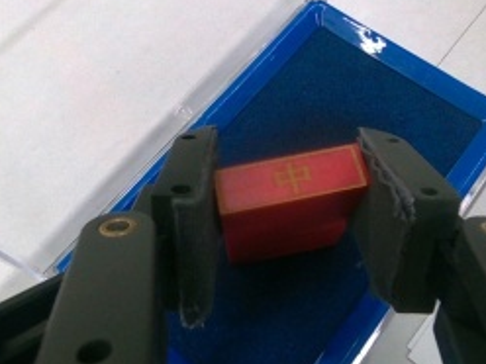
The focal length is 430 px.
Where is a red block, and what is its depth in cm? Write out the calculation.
Pixel: (289, 196)
Endpoints: (222, 218), (362, 190)
Apparent size = √((362 - 222)² + (218 - 190)²) = 143 px
Actual size ≈ 3.4 cm
Distance from the camera = focal length × actual size / apparent size = 430 × 3.4 / 143 = 10.2 cm
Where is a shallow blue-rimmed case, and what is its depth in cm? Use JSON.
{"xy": [334, 81], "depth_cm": 14.6}
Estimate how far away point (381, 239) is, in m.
0.093
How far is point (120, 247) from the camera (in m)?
0.071
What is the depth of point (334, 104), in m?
0.143
